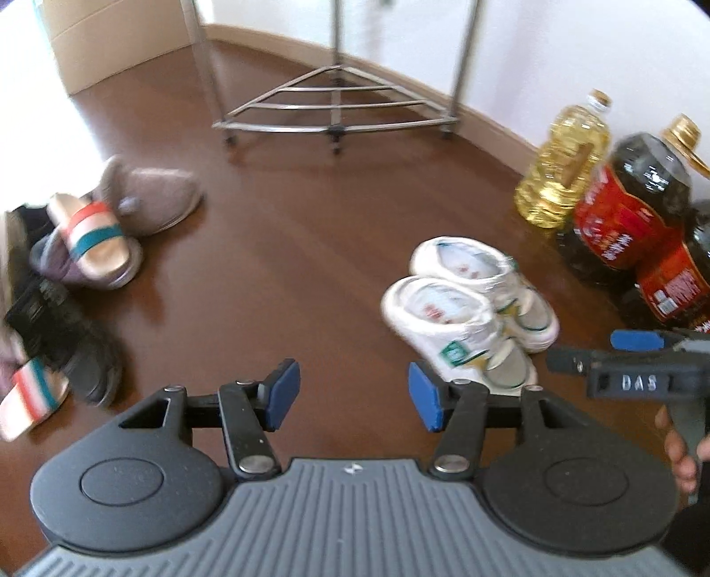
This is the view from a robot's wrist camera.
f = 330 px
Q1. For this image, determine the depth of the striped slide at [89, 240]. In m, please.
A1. About 0.376m from the camera.

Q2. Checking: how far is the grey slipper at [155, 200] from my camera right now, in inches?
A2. I'd estimate 19.5in.

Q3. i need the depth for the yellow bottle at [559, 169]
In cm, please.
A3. Depth: 44.7cm.

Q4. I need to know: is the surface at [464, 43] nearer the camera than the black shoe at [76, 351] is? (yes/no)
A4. no

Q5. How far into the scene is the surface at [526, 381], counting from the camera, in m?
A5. The depth is 0.380m.

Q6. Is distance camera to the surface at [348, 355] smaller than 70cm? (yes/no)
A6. yes

